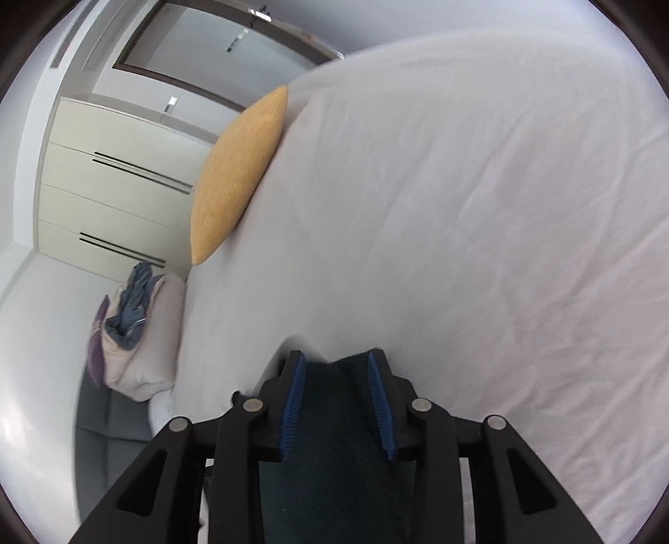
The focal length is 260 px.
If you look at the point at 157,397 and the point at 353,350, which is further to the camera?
the point at 157,397

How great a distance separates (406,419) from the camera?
0.243 feet

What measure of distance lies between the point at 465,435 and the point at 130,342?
1312 mm

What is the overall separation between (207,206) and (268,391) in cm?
53.4

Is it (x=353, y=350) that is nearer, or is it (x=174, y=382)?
(x=353, y=350)

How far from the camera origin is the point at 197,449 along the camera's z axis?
0.202ft

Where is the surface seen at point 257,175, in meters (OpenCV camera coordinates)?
(-0.176, -0.248, 0.506)

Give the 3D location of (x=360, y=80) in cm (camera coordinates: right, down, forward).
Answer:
(3.1, -29.3, 27.5)

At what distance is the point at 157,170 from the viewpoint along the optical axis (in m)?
1.492

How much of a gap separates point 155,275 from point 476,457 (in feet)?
5.065

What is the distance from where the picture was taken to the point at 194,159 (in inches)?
63.15

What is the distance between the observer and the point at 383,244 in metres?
0.188

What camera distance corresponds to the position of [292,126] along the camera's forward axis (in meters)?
0.468

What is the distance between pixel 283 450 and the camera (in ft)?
0.212

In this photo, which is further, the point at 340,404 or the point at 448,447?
the point at 340,404

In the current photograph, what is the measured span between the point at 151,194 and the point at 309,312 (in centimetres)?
213.4

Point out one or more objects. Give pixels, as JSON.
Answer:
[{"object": "grey sofa", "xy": [108, 435]}]

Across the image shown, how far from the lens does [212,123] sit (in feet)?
5.962
